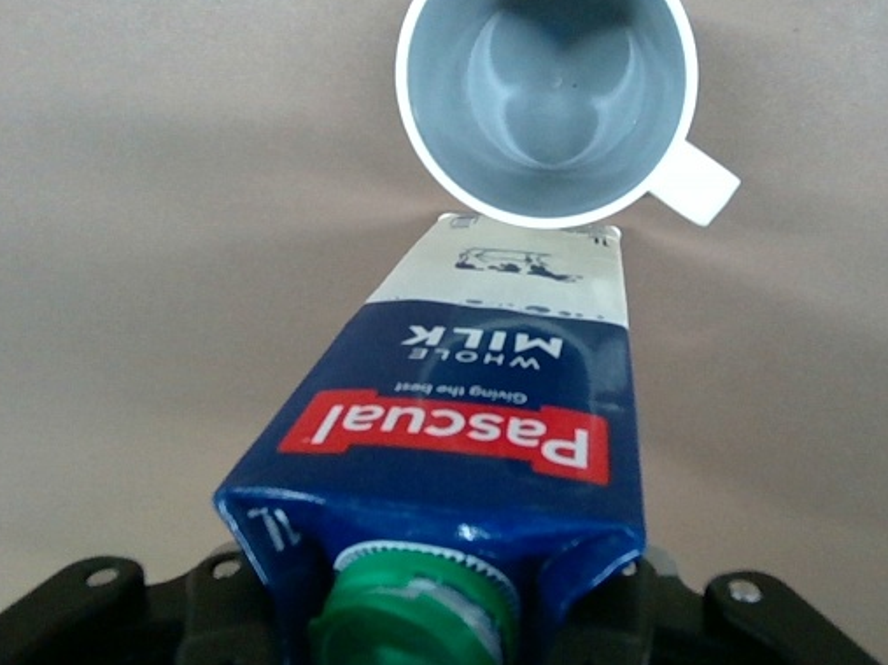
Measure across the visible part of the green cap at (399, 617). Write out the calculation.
Physical size ≈ 3.0 cm
Endpoints: (314, 617), (514, 617)
Size in pixels = 514 - 314 = 200 px
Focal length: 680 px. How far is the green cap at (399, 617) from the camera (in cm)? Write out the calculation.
Depth = focal length * physical size / size in pixels = 680 * 3.0 / 200 = 10.2 cm
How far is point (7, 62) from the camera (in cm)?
30.1
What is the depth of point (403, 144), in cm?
29.1
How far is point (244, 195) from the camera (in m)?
0.30
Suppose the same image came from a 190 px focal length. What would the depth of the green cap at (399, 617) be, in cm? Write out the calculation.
Depth = focal length * physical size / size in pixels = 190 * 3.0 / 200 = 2.9 cm
